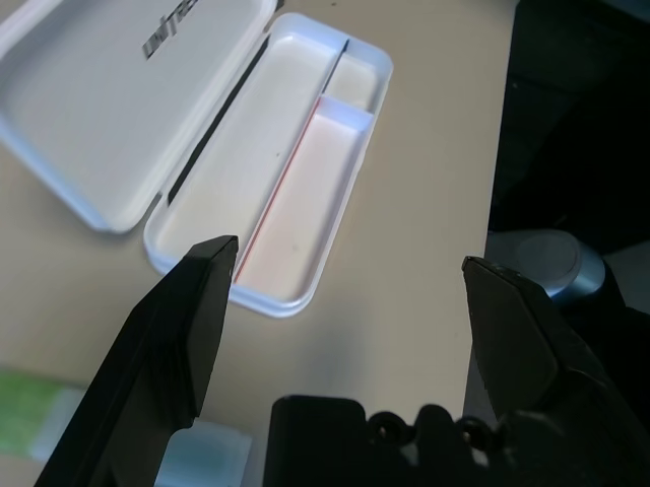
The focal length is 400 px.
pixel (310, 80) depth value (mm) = 266
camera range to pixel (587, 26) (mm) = 2052
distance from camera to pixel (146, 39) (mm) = 177
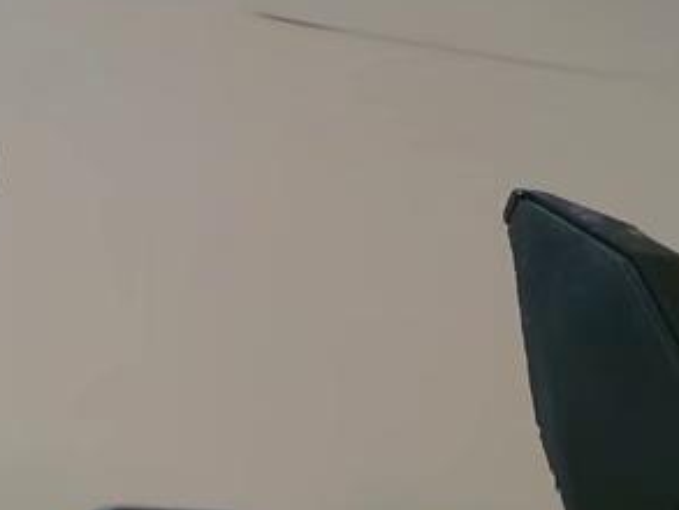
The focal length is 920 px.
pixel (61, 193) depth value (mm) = 284
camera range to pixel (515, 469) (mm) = 205
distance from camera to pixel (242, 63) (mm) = 375
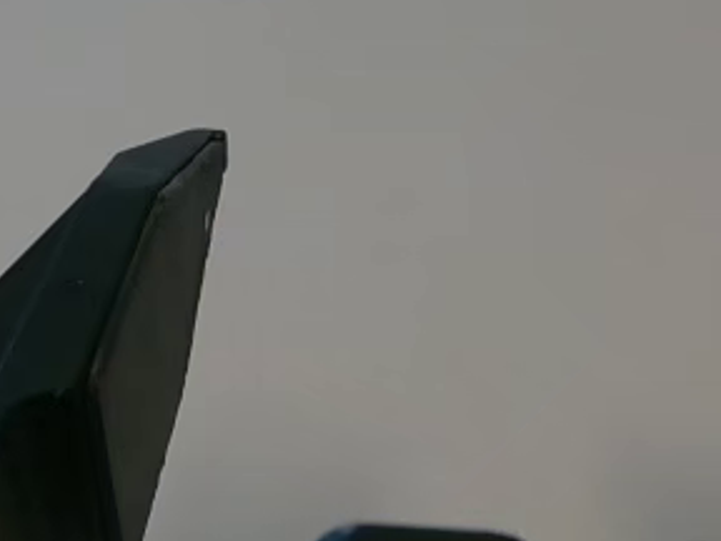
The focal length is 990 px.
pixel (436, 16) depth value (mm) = 301
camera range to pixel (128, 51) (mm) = 299
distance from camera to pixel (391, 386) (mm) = 187
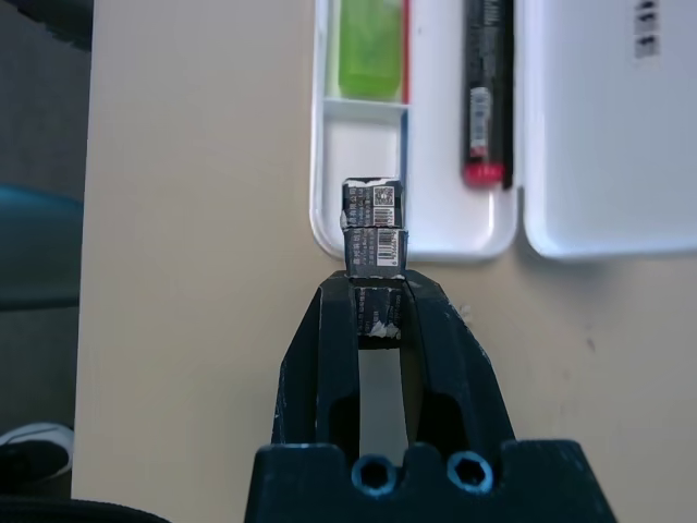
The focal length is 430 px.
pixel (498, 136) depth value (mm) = 182
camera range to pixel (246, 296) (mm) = 179
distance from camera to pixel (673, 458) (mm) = 199
